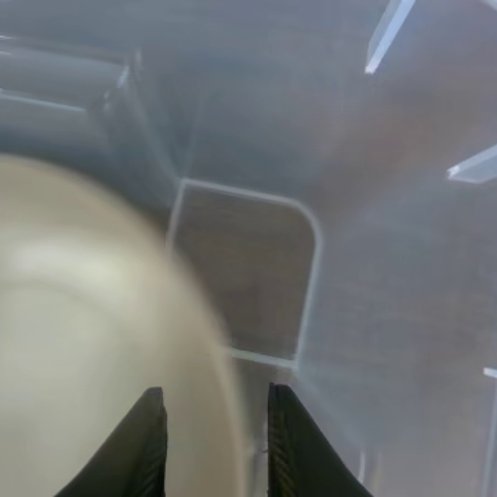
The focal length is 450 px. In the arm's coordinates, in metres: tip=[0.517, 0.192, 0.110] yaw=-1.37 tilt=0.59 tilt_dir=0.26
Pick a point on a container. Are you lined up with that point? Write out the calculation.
Container: pixel (334, 135)
Going straight down, the gripper lands at: (216, 361)
Offset right in the picture ≈ 0.058 m
Offset up in the picture ≈ 0.110 m
Picture right, in the arm's axes = (cos(yaw), sin(yaw)) = (cos(-1.37), sin(-1.37)) = (0.199, -0.980)
Picture up, in the arm's axes = (-sin(yaw), cos(yaw)) = (0.980, 0.199)
Move = offset right · picture right + offset up · picture up = 0.058 · (0.199, -0.980) + 0.110 · (0.980, 0.199) = (0.119, -0.035) m
Target = tip + move = (0.517, 0.192) + (0.119, -0.035) = (0.636, 0.157) m
Distance to move = √(0.119² + (-0.035)²) = 0.124 m
Lined up (within 0.02 m)? 0.124 ≥ 0.02, so no
